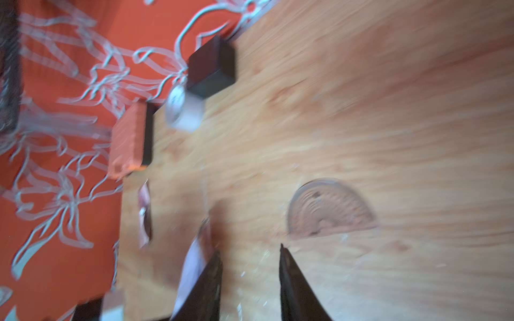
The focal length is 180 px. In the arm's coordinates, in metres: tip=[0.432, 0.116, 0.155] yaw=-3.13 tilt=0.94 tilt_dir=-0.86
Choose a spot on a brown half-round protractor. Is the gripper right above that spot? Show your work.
Brown half-round protractor: at (331, 211)
Going straight down, the gripper lands at: (336, 226)
Offset right in the picture ≈ -0.004 m
Offset up in the picture ≈ 0.016 m
Picture right, in the arm's axes = (cos(yaw), sin(yaw)) = (cos(-3.13), sin(-3.13)) = (-1.000, -0.012)
Picture up, in the arm's axes = (-sin(yaw), cos(yaw)) = (0.012, -1.000)
Move = offset right × picture right + offset up × picture up = -0.004 × (-1.000, -0.012) + 0.016 × (0.012, -1.000) = (0.004, -0.016) m
Goal = tip + move = (0.432, 0.116) + (0.004, -0.016) = (0.436, 0.100) m
Length of the move = √(0.004² + (-0.016)²) = 0.016 m
Lined up (within 0.02 m)? 0.016 < 0.02, so yes
